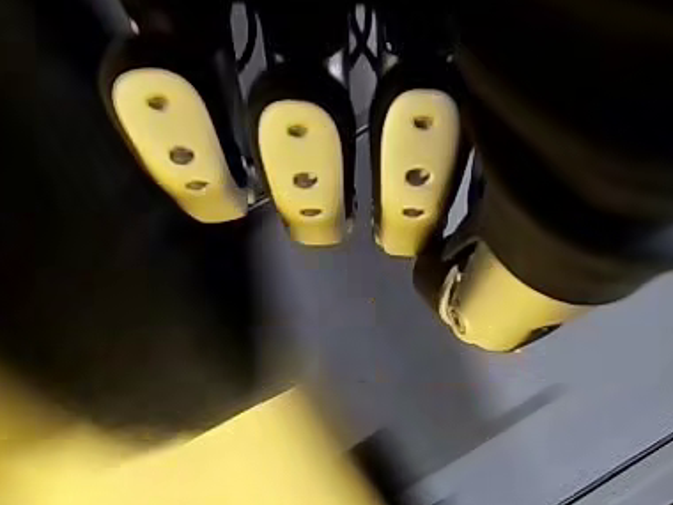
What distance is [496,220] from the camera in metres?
0.080

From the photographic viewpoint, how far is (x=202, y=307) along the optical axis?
0.563ft

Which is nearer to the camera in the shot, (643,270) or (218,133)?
(643,270)

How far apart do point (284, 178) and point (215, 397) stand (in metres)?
0.084

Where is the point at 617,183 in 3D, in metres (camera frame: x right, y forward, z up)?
(0.031, 0.057, 0.008)

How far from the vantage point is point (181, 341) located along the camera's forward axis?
0.542 ft

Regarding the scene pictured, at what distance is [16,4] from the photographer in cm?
15.8

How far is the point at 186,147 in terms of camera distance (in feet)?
0.345

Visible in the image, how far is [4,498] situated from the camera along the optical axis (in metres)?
0.118

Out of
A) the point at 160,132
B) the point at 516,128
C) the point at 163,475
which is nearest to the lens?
the point at 516,128

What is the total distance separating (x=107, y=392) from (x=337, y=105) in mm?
103

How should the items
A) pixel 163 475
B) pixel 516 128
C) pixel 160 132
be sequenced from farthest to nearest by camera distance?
pixel 163 475 > pixel 160 132 > pixel 516 128

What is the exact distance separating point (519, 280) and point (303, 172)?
48 millimetres

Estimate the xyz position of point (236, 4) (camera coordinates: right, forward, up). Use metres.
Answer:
(-0.015, 0.090, 0.038)

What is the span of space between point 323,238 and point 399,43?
0.049 meters

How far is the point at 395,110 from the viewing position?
92 mm

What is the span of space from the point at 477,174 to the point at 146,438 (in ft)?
0.356

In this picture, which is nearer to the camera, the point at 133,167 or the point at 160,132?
the point at 160,132

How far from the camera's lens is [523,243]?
0.076 meters

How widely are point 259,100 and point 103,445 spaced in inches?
3.72

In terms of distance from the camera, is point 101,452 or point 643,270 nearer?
point 643,270

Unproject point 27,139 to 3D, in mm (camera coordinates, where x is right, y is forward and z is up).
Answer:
(-80, 155, 29)

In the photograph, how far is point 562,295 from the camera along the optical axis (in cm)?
8.2
